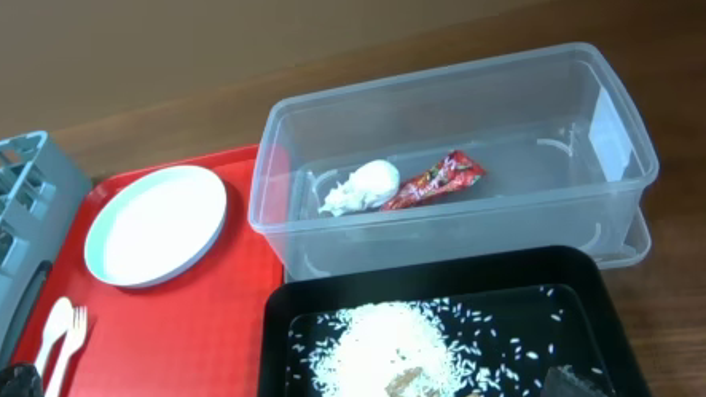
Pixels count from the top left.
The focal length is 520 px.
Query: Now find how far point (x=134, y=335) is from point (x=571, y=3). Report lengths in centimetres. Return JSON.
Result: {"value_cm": 69.2}
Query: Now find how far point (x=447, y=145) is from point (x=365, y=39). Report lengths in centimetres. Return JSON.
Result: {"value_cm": 28.3}
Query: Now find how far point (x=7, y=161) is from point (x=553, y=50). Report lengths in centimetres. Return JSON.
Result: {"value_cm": 69.2}
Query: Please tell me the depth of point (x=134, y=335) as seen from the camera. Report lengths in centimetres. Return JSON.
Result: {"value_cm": 50.9}
